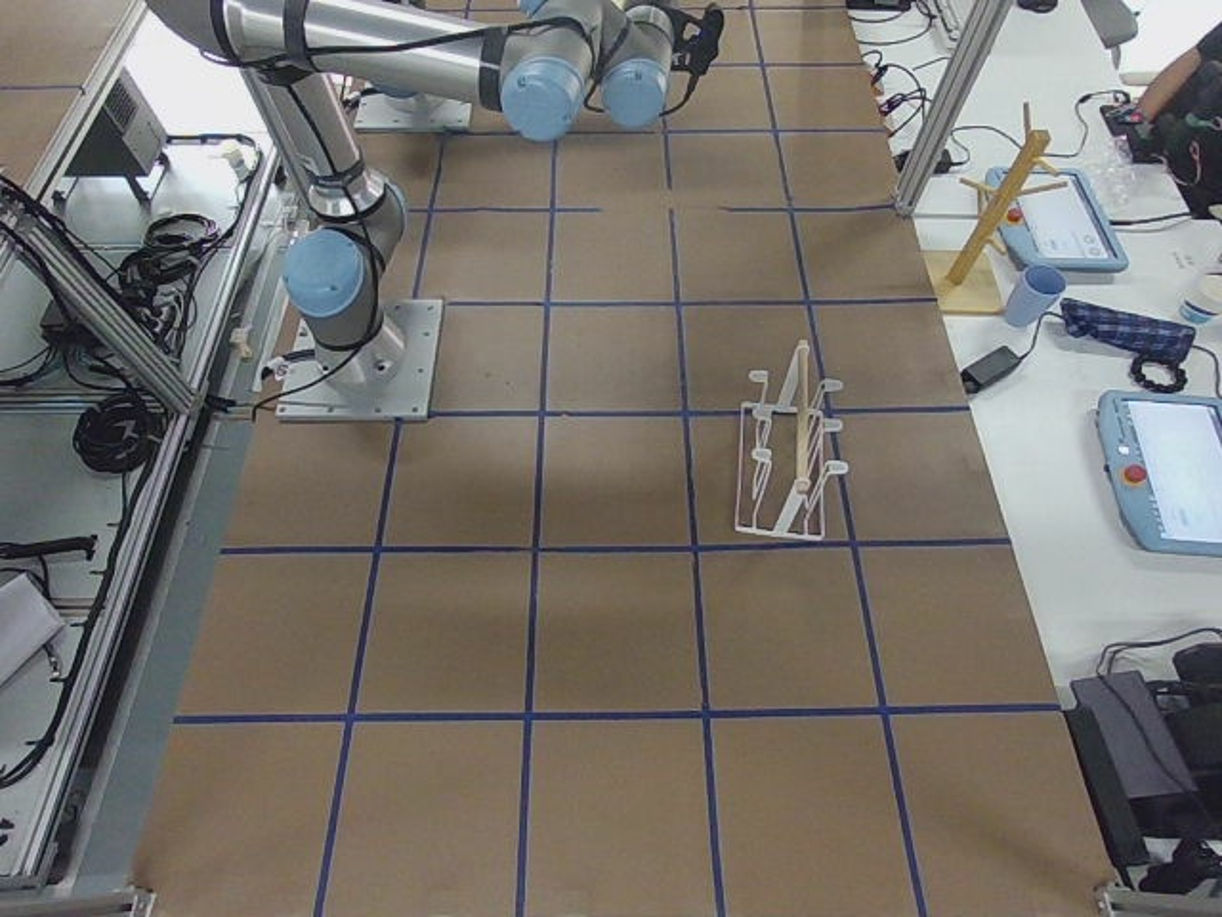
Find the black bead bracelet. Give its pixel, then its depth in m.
(1137, 365), 1.307 m
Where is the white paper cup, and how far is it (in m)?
(1201, 300), 1.308 m
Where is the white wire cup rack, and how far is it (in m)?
(781, 451), 1.138 m
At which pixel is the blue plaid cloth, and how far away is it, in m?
(1140, 339), 1.307 m
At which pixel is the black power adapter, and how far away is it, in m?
(995, 363), 1.293 m
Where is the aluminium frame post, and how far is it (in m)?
(978, 39), 1.102 m
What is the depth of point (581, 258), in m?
1.356
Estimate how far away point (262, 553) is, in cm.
105.9
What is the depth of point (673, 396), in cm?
119.2
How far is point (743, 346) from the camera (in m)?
1.248
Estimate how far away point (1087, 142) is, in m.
1.613
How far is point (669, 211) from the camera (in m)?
1.413
